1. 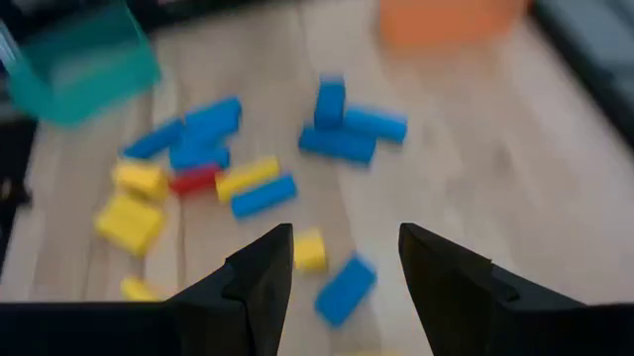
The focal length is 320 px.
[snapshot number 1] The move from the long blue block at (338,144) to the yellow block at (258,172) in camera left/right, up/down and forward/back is 3.6in left, 1.3in down and 0.1in back.
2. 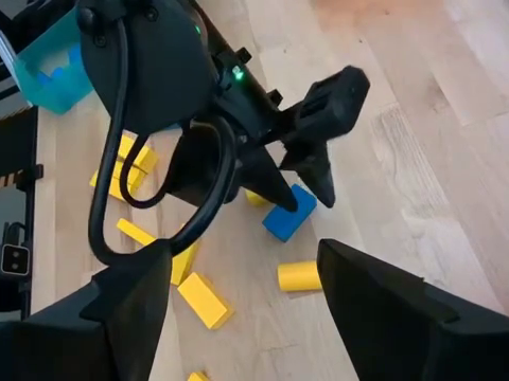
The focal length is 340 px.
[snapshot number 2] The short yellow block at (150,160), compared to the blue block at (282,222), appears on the left side in the image.
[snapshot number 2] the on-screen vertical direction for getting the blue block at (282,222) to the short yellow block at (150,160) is up
